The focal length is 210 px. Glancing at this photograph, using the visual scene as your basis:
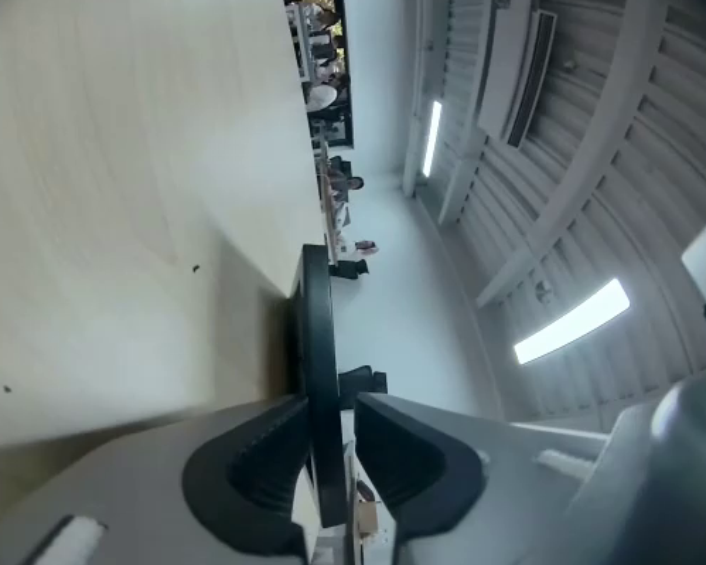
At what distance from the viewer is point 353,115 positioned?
3080mm

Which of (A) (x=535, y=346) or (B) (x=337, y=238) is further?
(B) (x=337, y=238)

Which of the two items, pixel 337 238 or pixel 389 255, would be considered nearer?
pixel 337 238

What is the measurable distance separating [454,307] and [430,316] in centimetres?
36.4

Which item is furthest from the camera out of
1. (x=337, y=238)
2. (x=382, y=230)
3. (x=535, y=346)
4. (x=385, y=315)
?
(x=382, y=230)

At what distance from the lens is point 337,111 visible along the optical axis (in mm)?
1985

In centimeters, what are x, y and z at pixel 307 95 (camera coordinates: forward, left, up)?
(163.4, 39.8, 177.3)

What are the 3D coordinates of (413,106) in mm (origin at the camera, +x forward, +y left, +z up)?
(2731, -958, 2691)

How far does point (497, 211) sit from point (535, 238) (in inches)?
36.81

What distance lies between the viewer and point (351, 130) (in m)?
3.306

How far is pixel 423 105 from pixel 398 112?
62.4 centimetres

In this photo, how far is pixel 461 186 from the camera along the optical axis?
2732 millimetres

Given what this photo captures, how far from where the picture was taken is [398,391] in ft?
7.192

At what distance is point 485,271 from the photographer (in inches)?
107.29

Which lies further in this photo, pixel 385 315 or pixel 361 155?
pixel 361 155

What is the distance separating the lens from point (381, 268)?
3013 millimetres

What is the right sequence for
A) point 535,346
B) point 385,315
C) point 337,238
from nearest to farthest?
point 535,346
point 337,238
point 385,315

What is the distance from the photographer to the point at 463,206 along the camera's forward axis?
3.002m

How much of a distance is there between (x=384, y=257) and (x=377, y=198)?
51.79 inches

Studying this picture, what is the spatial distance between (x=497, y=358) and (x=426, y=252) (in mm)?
1747

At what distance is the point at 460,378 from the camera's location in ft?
7.271

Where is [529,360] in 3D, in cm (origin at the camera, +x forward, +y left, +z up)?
(139.9, -143.8, -60.7)

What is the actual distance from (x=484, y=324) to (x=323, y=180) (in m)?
2.532
